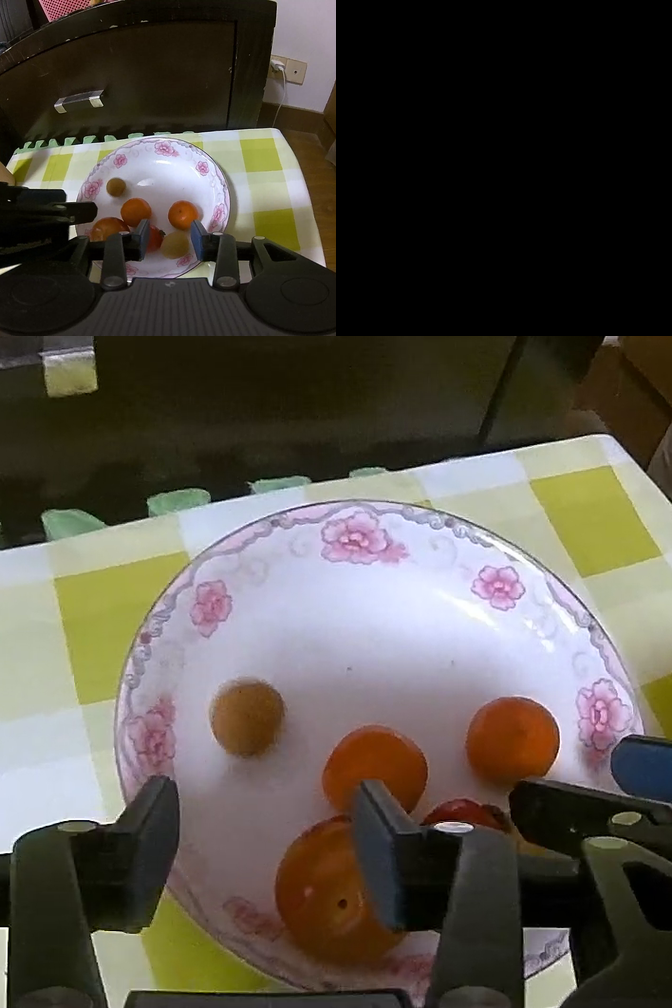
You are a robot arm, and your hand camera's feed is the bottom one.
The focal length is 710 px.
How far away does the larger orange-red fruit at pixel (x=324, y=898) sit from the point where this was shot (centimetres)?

18 cm

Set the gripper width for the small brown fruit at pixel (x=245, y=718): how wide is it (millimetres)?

25 mm

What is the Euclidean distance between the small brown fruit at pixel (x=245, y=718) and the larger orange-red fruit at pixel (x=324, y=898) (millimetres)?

75 mm

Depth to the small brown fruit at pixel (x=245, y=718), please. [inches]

9 in

